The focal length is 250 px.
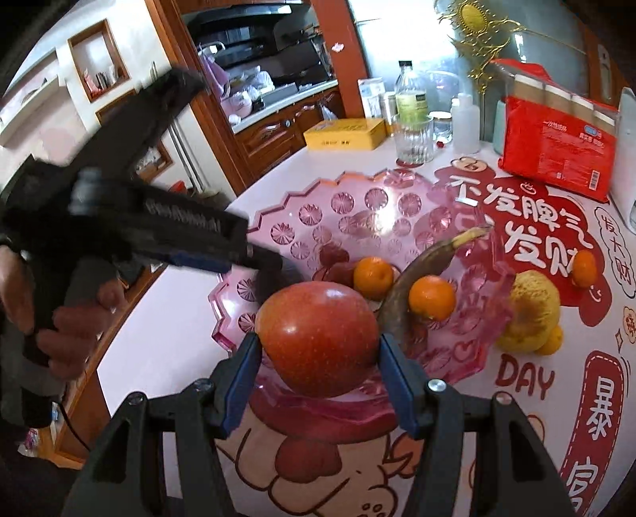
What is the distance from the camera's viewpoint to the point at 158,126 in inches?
3.28

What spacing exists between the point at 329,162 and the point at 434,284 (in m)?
0.405

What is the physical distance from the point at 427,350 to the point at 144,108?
235 millimetres

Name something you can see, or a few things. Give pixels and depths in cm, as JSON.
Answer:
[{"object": "red apple", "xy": [318, 338], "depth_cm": 9.8}, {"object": "tabletop", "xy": [159, 358], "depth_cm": 27.2}]

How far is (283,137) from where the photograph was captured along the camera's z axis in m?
1.388

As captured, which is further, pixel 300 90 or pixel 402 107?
pixel 300 90

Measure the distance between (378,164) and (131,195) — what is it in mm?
451

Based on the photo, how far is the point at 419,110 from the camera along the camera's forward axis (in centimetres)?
40.9

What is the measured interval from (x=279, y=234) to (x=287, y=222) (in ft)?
0.064

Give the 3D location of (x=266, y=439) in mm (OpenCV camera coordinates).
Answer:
(-49, 152, 182)

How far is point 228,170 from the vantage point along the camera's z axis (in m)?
1.148

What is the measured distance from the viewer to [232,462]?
171mm

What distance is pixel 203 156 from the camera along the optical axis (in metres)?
1.149

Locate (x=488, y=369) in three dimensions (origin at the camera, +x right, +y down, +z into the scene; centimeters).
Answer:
(15.3, 8.6, 16.8)

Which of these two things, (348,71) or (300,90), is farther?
(300,90)

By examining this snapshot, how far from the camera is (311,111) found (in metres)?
1.495

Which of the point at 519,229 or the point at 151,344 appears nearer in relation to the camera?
the point at 519,229

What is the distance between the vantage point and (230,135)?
1.029 m
